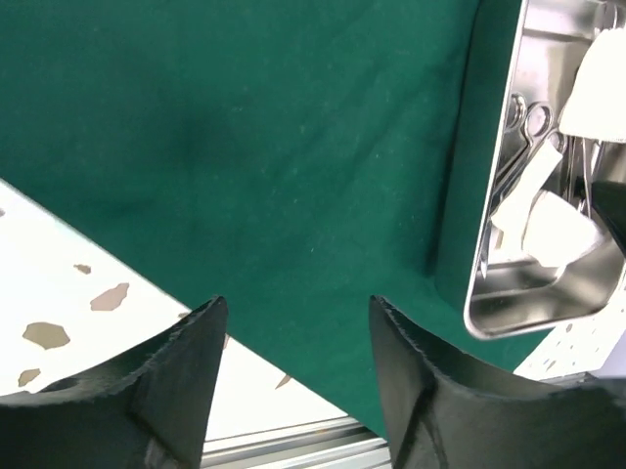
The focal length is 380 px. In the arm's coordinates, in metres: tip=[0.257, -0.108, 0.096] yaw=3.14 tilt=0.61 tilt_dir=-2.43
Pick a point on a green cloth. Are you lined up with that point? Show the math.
Green cloth: at (250, 149)
Going straight down, the gripper lands at: (233, 222)
Gap right in the image ≈ 0.013 m
Gap up in the image ≈ 0.040 m
Image right, in the arm's axes = (cos(yaw), sin(yaw)) = (cos(3.14), sin(3.14)) = (-1.000, 0.002)
Image up, in the arm's axes = (-sin(yaw), cos(yaw)) = (-0.002, -1.000)
Move = gap right · image right + gap up · image up = 0.013 · (-1.000, 0.002) + 0.040 · (-0.002, -1.000) = (-0.013, -0.040) m
New position = tip + move = (0.257, -0.108) + (-0.013, -0.040) = (0.244, -0.148) m
Length of the move = √((-0.013)² + (-0.040)²) = 0.042 m
Lined up (within 0.02 m)? 0.042 ≥ 0.02, so no
